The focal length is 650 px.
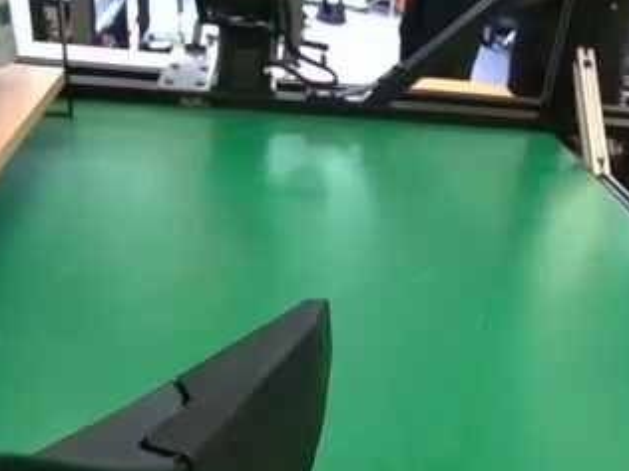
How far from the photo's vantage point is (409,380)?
36.0cm

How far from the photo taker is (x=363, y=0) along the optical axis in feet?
10.633

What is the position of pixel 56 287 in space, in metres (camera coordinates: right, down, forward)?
(-0.150, 0.030, 0.418)

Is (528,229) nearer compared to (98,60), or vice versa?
(528,229)

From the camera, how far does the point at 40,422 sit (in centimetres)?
32.9

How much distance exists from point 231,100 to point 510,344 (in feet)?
1.380

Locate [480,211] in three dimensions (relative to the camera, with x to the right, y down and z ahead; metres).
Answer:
(0.144, -0.021, 0.541)

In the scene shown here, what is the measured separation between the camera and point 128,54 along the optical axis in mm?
768

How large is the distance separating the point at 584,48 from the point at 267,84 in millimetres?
355

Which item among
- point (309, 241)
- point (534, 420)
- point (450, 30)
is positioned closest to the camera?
point (534, 420)

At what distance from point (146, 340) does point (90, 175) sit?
8.34 inches

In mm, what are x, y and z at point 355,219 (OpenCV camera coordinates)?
(34, -13, 515)

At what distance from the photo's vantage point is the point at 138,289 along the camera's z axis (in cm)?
42.0

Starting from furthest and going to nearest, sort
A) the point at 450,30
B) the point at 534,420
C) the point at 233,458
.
the point at 450,30 → the point at 534,420 → the point at 233,458

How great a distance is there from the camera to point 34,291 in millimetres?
413

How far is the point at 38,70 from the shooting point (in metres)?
0.613

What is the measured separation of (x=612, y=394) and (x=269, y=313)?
21.0 cm

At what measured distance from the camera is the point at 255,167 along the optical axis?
58.0 cm

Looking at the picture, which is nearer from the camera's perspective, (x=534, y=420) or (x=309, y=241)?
(x=534, y=420)

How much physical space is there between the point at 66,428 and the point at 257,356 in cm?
27.2

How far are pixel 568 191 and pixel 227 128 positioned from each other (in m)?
0.337

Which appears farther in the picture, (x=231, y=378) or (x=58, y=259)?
(x=58, y=259)

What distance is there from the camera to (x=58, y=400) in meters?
0.341
